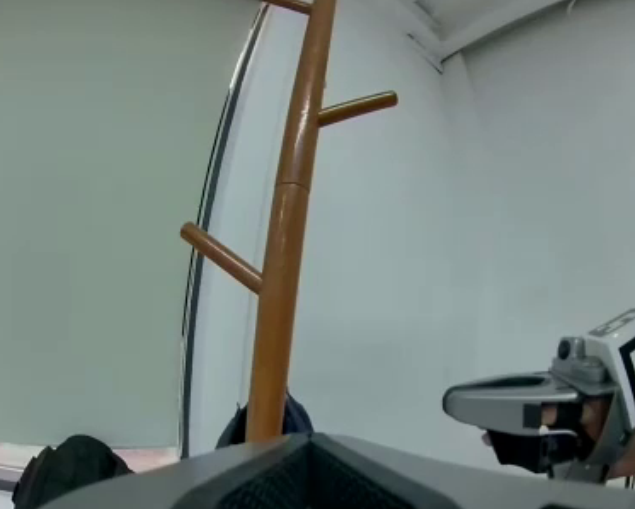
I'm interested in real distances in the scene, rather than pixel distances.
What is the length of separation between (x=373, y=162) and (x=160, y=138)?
674 mm

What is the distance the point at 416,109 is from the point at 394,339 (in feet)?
3.13

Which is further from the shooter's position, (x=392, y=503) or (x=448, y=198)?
(x=448, y=198)

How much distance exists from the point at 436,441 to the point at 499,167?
125.9 centimetres

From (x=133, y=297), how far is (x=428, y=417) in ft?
3.96

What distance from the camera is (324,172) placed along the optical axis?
2.456ft

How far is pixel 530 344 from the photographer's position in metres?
0.75

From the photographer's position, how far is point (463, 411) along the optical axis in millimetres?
161

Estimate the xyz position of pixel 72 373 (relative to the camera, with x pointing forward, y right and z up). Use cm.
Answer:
(49.8, -70.2, -30.0)

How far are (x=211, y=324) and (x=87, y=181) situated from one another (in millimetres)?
563

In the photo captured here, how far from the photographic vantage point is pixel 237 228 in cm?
59.1

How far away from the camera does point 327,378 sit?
2.274 feet

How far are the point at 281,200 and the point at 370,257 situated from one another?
633 millimetres

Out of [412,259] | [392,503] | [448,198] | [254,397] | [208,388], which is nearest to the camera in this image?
[392,503]

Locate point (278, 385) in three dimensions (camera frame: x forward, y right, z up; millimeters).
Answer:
(186, -31, -104)

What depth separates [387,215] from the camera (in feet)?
2.86

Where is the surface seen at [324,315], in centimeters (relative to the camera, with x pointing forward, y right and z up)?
(70.4, 2.0, -17.1)

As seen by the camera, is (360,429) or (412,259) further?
(412,259)

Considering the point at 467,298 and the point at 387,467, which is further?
the point at 467,298

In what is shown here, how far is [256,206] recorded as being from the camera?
623mm

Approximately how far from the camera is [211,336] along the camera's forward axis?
0.53m

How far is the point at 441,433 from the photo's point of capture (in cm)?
90.8

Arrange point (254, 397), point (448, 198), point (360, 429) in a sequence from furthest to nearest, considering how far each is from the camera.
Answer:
1. point (448, 198)
2. point (360, 429)
3. point (254, 397)
